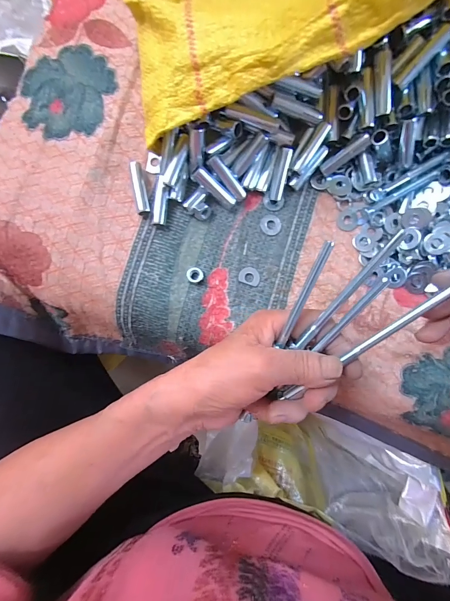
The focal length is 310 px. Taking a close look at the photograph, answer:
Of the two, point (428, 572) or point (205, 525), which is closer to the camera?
point (205, 525)

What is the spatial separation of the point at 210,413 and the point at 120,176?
20.9 centimetres

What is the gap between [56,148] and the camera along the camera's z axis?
10.35 inches

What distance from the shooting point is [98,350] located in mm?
323

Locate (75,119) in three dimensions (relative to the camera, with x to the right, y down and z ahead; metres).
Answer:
(-0.128, -0.155, 0.264)

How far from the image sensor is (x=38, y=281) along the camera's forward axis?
265 mm

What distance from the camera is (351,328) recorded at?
266mm

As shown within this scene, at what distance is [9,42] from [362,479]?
783 mm

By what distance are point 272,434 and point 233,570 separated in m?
0.279

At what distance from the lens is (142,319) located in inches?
10.55

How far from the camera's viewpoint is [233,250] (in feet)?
0.884

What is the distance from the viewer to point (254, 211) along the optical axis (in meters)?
0.273

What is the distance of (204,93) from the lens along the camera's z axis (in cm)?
20.6

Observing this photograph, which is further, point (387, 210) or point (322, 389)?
point (387, 210)

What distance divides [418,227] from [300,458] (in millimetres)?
405

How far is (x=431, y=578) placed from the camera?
32.6 cm

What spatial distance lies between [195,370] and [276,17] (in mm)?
232

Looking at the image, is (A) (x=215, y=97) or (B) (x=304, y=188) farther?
(B) (x=304, y=188)

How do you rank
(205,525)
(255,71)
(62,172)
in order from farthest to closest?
1. (205,525)
2. (62,172)
3. (255,71)

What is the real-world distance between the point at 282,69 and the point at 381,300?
0.638ft

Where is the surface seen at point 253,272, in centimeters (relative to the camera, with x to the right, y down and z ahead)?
(2.5, -2.4, 26.8)

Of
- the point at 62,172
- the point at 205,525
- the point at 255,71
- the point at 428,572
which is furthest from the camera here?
the point at 428,572

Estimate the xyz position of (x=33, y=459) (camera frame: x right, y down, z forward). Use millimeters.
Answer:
(-144, 119, 231)
